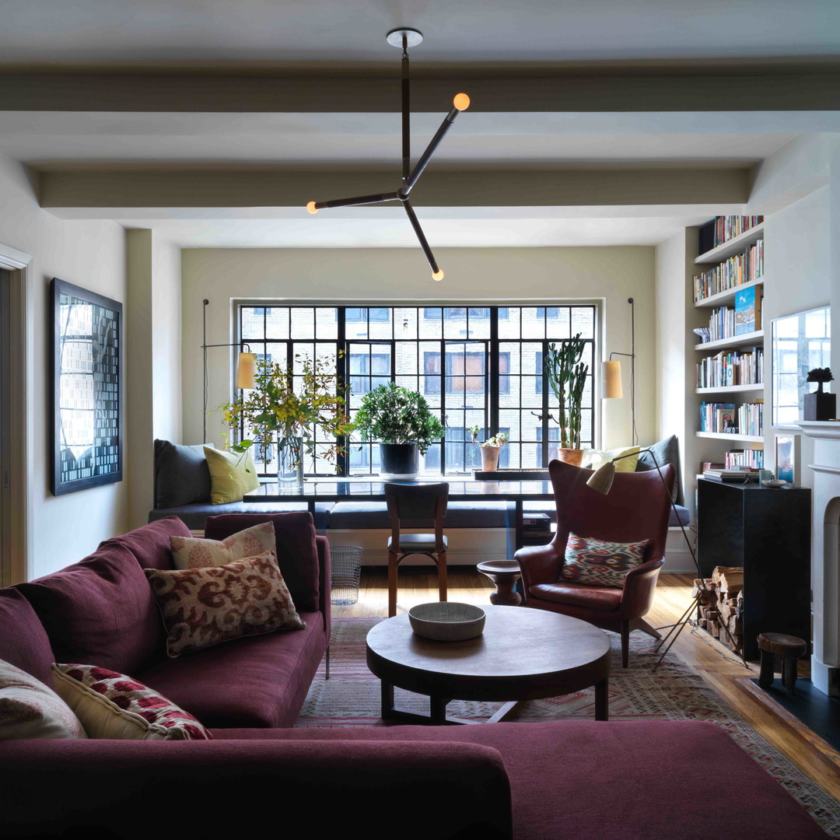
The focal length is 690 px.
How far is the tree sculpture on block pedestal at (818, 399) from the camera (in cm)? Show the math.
Endpoints: (819, 367), (819, 420)
True span ≈ 25.5 cm
Apparent span = 420 - 367 = 53 px
Distance = focal length * true span / apparent span = 690 * 25.5 / 53 = 332.0 cm
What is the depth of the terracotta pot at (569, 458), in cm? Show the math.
Endpoints: (557, 457), (583, 457)
True span ≈ 22.7 cm
Apparent span = 583 - 557 = 26 px
Distance = focal length * true span / apparent span = 690 * 22.7 / 26 = 602.4 cm
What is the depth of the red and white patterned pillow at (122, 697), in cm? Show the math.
Endpoints: (52, 665), (211, 737)
True span ≈ 37.0 cm
Apparent span = sqrt((211 - 52)^2 + (737 - 665)^2) = 175 px
Distance = focal length * true span / apparent span = 690 * 37.0 / 175 = 145.9 cm
